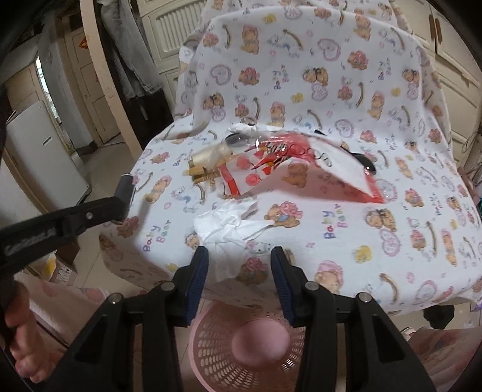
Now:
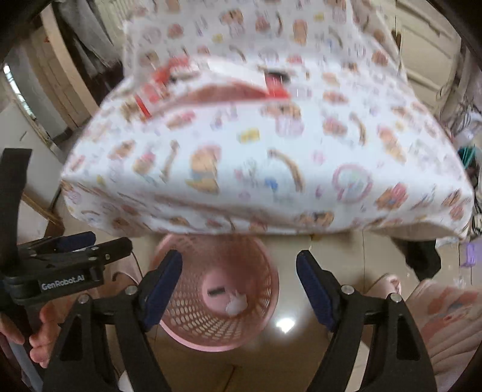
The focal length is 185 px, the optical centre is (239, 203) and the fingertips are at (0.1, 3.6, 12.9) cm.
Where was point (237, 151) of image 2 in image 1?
[354, 273]
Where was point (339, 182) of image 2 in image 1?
[419, 295]
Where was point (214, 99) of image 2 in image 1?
[310, 187]
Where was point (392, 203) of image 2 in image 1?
[442, 299]
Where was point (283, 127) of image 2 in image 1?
[386, 242]
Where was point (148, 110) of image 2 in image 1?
[239, 190]
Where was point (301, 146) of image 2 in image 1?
[399, 264]
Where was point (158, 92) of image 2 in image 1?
[258, 174]
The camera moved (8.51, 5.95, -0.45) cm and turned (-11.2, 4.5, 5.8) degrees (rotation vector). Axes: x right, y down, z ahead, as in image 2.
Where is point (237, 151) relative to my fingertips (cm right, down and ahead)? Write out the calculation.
Match in image 1: (354, 273)
Lens distortion: too large to triangulate
Estimated depth ≈ 13.2 cm
Right of the camera = (x - centre x) · depth / focal length = (237 - 239) · 13.2 / 185 = -0.1 cm
Down from the camera = (y - centre y) · depth / focal length = (151 - 203) · 13.2 / 185 = -3.7 cm
From the fingertips = (right, down, depth) - fingertips = (-0.1, -3.7, 13.2) - (0.1, 3.6, 12.9) = (-0.2, -7.3, 0.3) cm
Between the fingers? no
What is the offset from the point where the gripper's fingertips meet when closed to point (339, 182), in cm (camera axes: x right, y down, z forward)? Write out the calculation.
Match in image 1: (419, 295)
Lens distortion: too large to triangulate
Estimated depth ≈ 11.4 cm
Right of the camera ≈ 6.9 cm
Down from the camera ≈ -1.5 cm
From the fingertips = (right, down, depth) - fingertips = (6.9, -1.5, 11.4) - (0.1, 3.6, 12.9) = (6.8, -5.1, -1.5) cm
Between the fingers? no
